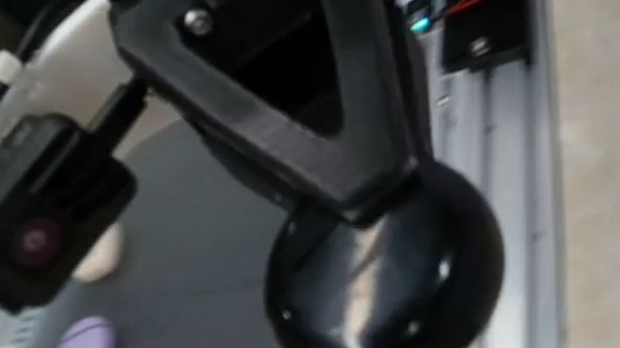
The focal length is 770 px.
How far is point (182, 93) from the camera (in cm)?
17.1
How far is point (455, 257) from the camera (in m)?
0.14
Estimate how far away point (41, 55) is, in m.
0.21
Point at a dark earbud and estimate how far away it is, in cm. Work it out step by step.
Pixel: (374, 306)
Opposite edges: (273, 326), (501, 243)
Apparent size = sqrt((501 - 273)**2 + (326 - 243)**2) = 243 px
True size ~ 4.6 cm
Depth = focal length * true size / apparent size = 770 * 4.6 / 243 = 14.6 cm
